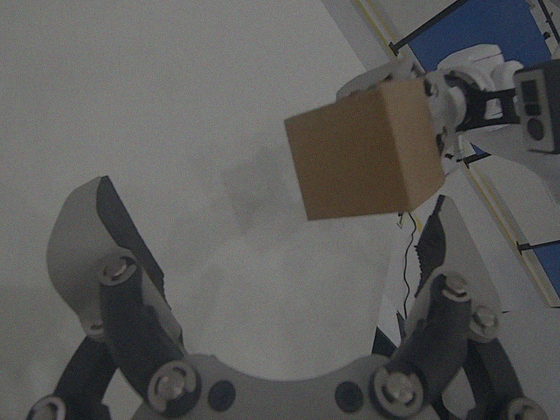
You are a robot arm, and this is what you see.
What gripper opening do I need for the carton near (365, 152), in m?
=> 0.11m.
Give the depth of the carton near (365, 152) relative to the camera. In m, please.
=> 0.19m.
